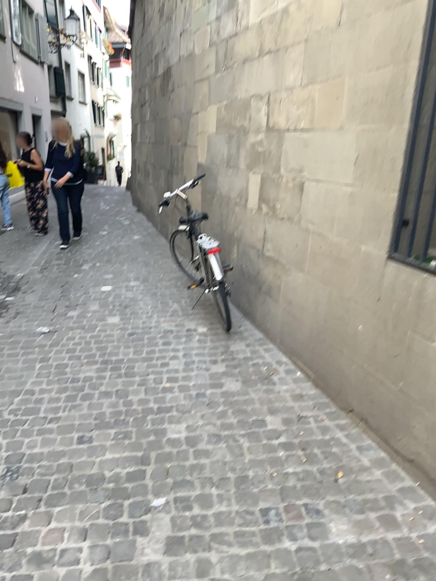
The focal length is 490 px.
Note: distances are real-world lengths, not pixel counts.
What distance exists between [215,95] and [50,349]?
120 inches

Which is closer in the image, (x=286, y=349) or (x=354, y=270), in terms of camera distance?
(x=354, y=270)

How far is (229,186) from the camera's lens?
14.9 feet

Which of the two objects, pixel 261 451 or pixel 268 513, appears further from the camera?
pixel 261 451

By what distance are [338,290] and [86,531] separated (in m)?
1.77

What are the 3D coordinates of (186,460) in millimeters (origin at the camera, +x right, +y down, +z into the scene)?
(-146, 836, 2295)

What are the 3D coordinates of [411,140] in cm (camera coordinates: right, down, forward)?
(87, -64, 218)

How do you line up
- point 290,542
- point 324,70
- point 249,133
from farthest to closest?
point 249,133 → point 324,70 → point 290,542

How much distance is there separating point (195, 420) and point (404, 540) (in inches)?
45.5

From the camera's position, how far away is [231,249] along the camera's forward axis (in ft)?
15.0

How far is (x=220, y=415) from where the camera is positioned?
8.69 ft

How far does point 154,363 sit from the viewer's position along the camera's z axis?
3230 mm

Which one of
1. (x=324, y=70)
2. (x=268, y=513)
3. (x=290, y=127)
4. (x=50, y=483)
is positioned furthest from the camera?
(x=290, y=127)

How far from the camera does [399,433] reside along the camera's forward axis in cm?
230

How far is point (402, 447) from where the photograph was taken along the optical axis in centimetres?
229

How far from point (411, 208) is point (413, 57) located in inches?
26.0

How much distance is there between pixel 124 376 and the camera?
121 inches

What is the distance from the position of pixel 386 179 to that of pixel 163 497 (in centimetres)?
179

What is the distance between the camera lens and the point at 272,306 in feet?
12.1

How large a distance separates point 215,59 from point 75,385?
3604 millimetres

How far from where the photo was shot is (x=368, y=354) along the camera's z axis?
2535 millimetres

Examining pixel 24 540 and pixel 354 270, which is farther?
pixel 354 270

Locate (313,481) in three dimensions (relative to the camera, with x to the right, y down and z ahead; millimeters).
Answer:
(427, 875, 2152)
